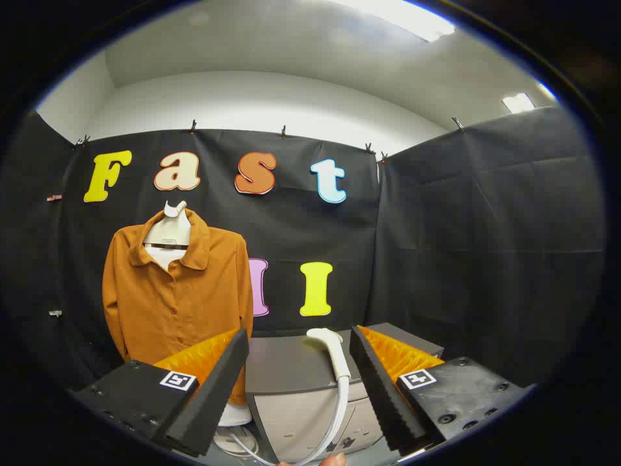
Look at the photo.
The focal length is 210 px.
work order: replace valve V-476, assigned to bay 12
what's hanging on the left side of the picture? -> it's an orange-brown collared shirt on a white hanger.
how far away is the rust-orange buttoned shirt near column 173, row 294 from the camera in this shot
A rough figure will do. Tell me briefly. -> 44 cm or so.
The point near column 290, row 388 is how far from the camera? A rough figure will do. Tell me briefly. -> Around 34 cm.
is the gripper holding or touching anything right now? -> it doesn't look like it's holding anything, though a white handheld device sits between its open fingers.
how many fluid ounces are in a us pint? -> 16 fluid ounces
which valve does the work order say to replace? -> valve V-476
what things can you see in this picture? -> there's an orange shirt on a hanger, colorful letters on black curtains, a white handheld device with a hose or cord, a low cabinet and two gripper fingers.
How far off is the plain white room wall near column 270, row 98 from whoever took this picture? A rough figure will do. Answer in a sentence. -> It's about 122 cm away.
